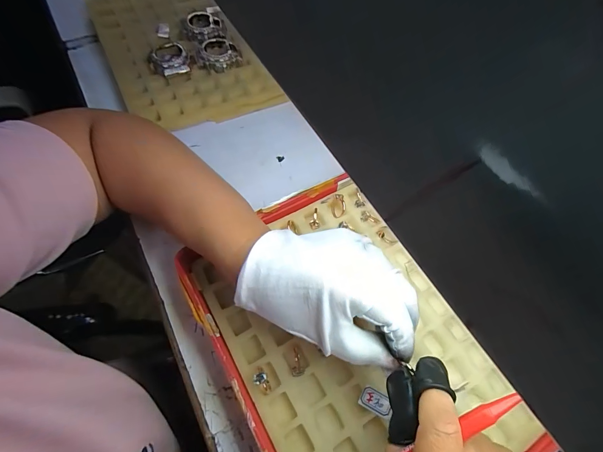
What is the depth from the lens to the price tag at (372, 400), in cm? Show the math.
Opposite edges: (360, 394), (390, 411)
Physical size across the line of sight ≈ 2.6 cm
Size in the image = sqrt((390 - 360)^2 + (411 - 394)^2) = 34 px
Focal length ≈ 310 px
Depth = focal length * physical size / size in the image = 310 * 2.6 / 34 = 23.7 cm
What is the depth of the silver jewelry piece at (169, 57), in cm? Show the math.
Opposite edges: (149, 64), (188, 55)
Physical size across the line of sight ≈ 4.8 cm
Size in the image = sqrt((188 - 149)^2 + (64 - 55)^2) = 40 px
Depth = focal length * physical size / size in the image = 310 * 4.8 / 40 = 37.2 cm
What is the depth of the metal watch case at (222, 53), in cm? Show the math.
Opposite edges: (197, 55), (241, 55)
Physical size across the line of sight ≈ 5.5 cm
Size in the image = 241 - 197 = 44 px
Depth = focal length * physical size / size in the image = 310 * 5.5 / 44 = 38.8 cm
